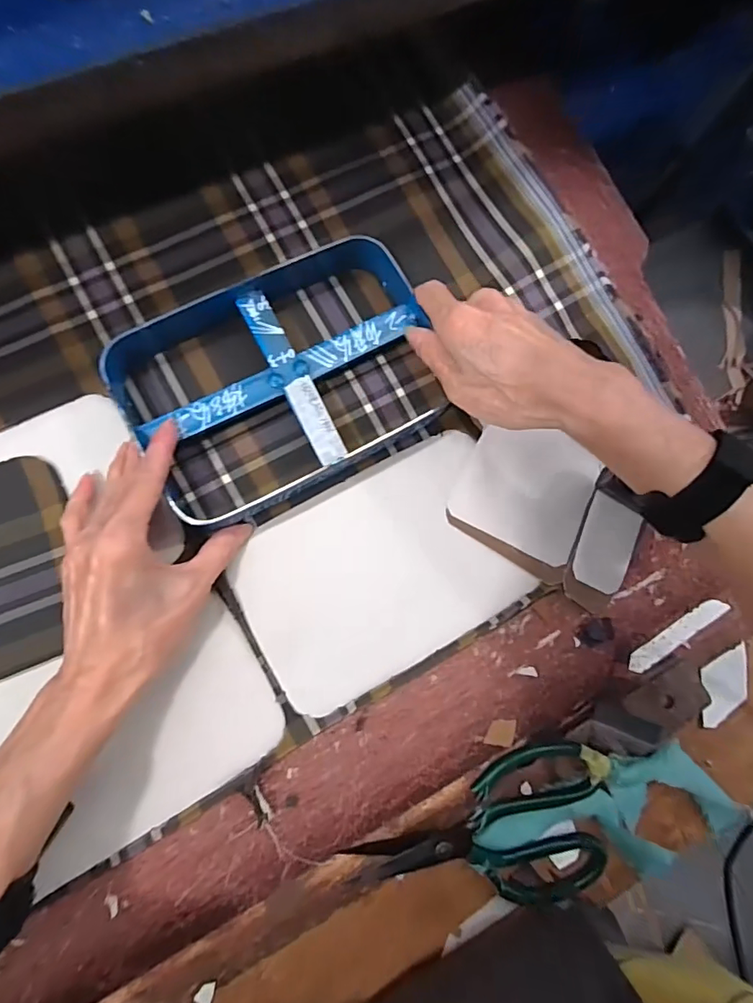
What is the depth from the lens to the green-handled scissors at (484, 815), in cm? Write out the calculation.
Edges: (375, 872), (581, 748)
Physical size across the line of sight: about 15.8 cm
Apparent size = sqrt((581 - 375)^2 + (872 - 748)^2) = 240 px
Focal length: about 500 px
Distance = focal length * physical size / apparent size = 500 * 15.8 / 240 = 32.9 cm
